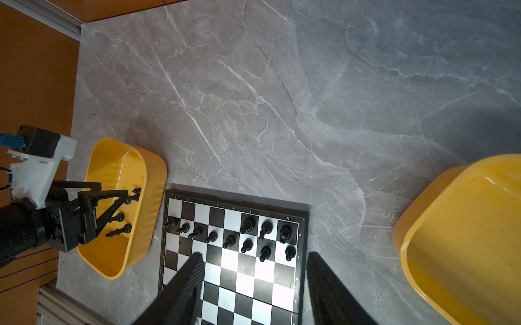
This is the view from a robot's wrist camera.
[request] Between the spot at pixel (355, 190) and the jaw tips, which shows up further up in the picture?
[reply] The spot at pixel (355, 190).
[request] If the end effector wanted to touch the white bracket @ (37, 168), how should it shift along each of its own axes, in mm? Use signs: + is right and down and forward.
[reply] [-262, +24, +133]
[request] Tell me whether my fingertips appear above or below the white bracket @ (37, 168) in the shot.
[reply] Below.
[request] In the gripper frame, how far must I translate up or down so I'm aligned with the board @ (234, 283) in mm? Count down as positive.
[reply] +236
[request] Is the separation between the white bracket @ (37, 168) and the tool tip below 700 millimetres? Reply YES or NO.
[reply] YES.
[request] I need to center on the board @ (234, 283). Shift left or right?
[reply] left
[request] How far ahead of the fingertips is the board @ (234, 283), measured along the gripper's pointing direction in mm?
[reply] 127
